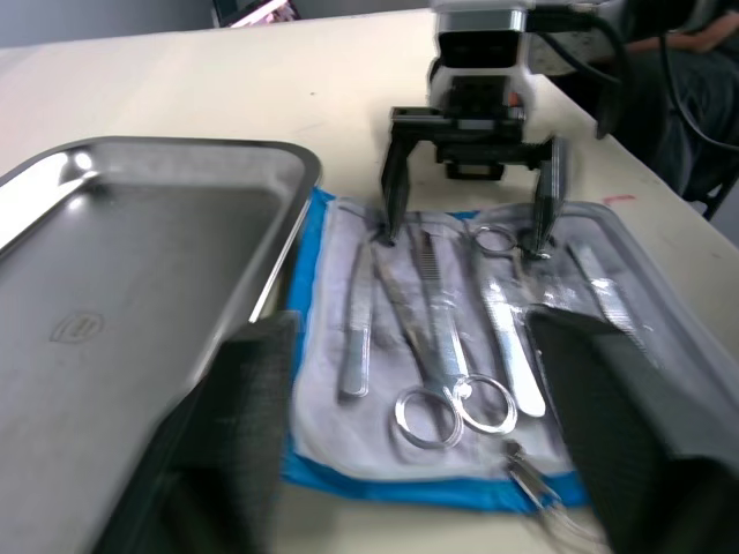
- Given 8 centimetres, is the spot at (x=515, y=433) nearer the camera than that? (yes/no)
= no
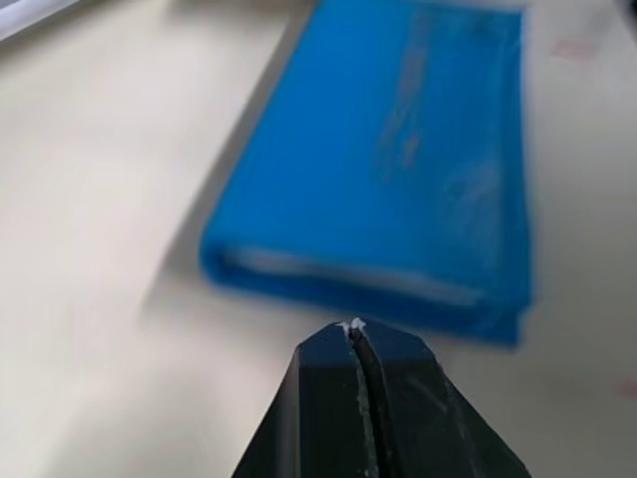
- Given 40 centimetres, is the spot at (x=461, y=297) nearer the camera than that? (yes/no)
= yes
